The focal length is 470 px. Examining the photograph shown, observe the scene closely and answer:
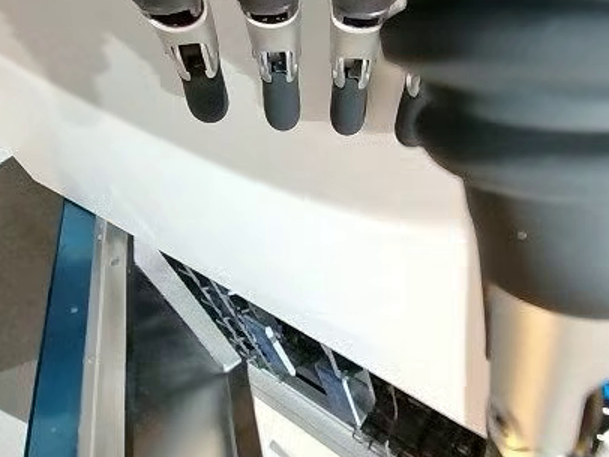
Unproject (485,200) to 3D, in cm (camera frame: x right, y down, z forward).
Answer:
(2.6, -0.4, 6.7)

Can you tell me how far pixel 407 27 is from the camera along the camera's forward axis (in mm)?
60

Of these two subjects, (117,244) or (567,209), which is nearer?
(567,209)

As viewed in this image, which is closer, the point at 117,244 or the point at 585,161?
the point at 585,161

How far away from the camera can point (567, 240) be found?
61 millimetres

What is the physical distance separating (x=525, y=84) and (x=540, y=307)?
35mm

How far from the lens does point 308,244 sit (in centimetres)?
30.6

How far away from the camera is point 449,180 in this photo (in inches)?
7.66

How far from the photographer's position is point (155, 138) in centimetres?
32.1

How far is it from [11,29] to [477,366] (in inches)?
15.18

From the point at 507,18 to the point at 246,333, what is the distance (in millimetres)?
726

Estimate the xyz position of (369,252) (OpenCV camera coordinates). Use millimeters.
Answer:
(38, 14, 268)

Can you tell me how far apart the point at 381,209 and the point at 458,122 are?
0.17m

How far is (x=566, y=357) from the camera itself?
7.3 cm

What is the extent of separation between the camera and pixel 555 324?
7.0 cm

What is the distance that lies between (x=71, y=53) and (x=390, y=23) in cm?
30.2

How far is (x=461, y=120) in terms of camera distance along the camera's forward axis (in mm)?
61

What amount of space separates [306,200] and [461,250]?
89 millimetres

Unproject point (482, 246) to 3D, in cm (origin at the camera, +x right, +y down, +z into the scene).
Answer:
(2.8, 0.3, 7.4)

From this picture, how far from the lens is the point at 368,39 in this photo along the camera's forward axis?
14.2 centimetres
